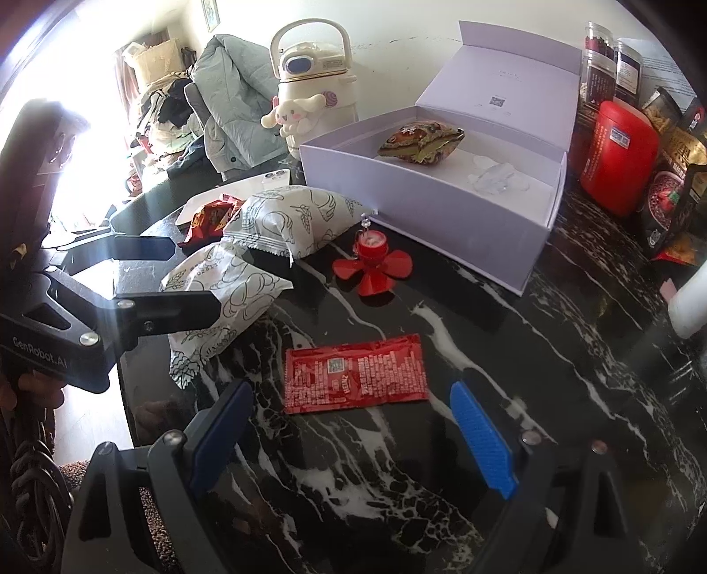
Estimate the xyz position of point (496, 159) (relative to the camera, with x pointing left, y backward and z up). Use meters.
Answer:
(-0.198, -0.291, 0.199)

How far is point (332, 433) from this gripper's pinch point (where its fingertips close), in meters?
0.032

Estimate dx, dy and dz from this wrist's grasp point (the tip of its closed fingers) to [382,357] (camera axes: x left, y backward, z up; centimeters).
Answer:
(-1.6, -1.8, 0.8)

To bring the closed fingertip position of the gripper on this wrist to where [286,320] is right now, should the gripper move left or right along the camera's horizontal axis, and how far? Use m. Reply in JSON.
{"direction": "left", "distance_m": 0.043}

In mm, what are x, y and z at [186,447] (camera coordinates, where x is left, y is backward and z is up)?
(51, -64, -44)

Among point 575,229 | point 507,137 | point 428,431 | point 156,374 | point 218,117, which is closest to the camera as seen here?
point 428,431

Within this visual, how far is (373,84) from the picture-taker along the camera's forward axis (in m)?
0.659

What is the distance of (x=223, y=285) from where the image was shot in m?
0.144

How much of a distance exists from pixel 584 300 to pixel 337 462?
216 millimetres

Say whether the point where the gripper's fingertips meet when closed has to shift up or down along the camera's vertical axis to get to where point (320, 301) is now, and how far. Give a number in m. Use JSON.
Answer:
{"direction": "up", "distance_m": 0.039}

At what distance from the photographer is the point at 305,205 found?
0.174 metres

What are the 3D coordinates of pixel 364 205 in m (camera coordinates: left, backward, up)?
(-0.012, -0.223, 0.087)

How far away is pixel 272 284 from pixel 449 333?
0.356 feet

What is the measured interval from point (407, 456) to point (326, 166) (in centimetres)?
22.9

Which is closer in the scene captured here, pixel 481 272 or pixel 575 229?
pixel 481 272

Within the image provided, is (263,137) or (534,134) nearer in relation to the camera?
(534,134)

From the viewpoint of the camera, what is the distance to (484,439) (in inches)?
3.01

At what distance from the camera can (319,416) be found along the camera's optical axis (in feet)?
0.449

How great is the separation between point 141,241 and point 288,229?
0.119 m

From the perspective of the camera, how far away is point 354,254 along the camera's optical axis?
8.12 inches

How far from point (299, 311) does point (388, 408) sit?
8.6 centimetres

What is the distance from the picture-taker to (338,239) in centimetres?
22.1

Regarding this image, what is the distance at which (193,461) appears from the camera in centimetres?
6.0

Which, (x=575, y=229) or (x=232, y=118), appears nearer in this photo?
(x=575, y=229)

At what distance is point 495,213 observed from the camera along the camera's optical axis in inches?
5.68

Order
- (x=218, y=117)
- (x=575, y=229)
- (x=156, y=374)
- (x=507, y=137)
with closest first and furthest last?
(x=156, y=374) → (x=575, y=229) → (x=507, y=137) → (x=218, y=117)

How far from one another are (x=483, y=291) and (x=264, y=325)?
15.2cm
